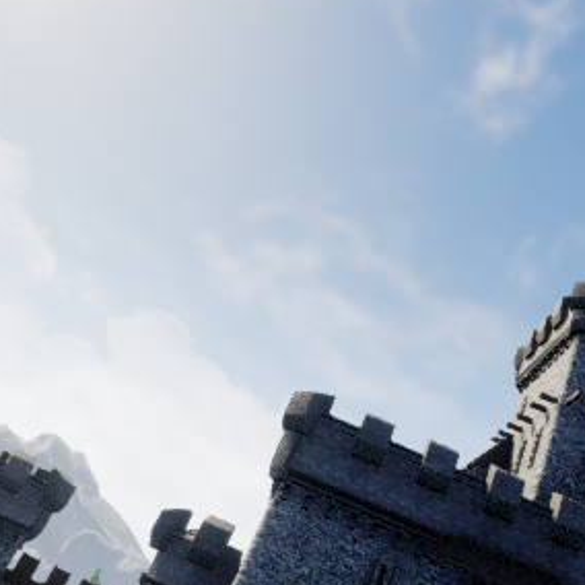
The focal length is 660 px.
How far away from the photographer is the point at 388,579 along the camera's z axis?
25424 mm

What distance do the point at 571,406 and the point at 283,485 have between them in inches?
702

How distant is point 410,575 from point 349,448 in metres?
5.75

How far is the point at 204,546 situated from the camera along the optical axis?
97.5ft

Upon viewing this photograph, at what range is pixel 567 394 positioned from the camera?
1397 inches

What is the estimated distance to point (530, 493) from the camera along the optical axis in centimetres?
3353

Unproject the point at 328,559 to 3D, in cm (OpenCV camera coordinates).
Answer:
(157, 1096, 2591)

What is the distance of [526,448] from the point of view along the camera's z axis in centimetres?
3803

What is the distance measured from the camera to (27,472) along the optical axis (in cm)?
3892

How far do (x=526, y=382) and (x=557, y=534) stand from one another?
19.7m

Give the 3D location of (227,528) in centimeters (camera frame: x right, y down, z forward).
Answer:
(-287, 1121, 3044)

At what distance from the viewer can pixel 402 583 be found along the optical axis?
25.5m

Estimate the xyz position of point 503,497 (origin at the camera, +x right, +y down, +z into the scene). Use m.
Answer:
(8.95, 8.74, 26.31)

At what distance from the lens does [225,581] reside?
29479 millimetres

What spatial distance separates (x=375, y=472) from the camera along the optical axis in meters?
27.2

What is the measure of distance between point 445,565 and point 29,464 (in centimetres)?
2510

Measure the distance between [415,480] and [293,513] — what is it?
5.28 meters
